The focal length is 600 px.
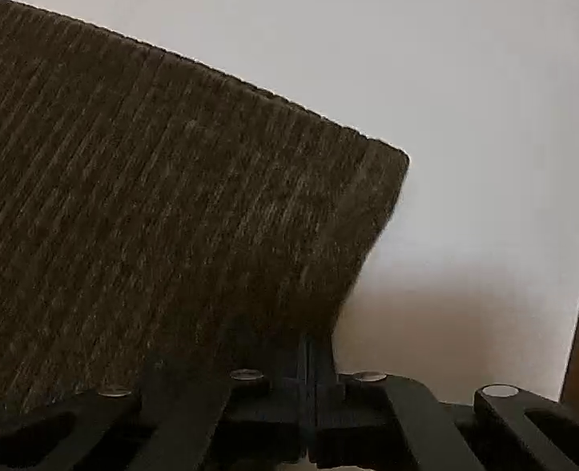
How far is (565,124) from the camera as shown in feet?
0.715

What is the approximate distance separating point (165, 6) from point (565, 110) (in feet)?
0.540

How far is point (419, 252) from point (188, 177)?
0.076 meters

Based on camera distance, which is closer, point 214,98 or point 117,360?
point 117,360

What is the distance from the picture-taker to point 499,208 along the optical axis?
19.7cm

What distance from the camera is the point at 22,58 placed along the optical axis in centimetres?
19.8

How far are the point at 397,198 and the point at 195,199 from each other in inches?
2.55

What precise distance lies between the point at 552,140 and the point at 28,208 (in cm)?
18.9

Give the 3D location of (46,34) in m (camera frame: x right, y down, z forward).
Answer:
(-0.092, -0.075, 0.203)

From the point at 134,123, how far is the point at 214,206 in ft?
0.134

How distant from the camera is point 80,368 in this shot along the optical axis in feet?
0.472

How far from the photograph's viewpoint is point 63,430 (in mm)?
82

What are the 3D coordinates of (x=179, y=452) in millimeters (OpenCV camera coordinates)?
(-14, 28, 73)

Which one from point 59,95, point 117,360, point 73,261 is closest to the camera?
point 117,360

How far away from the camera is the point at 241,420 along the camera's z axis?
0.090 m

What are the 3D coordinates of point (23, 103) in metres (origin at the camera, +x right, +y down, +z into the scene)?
(-0.093, -0.045, 0.190)

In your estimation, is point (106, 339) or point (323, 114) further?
point (323, 114)

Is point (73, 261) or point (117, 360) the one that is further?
point (73, 261)

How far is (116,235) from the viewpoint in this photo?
173 mm

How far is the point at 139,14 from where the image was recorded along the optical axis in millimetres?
212

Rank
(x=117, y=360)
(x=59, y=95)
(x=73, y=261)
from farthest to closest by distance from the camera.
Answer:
(x=59, y=95) → (x=73, y=261) → (x=117, y=360)

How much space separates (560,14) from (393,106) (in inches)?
4.35

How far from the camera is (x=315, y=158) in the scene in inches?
7.61
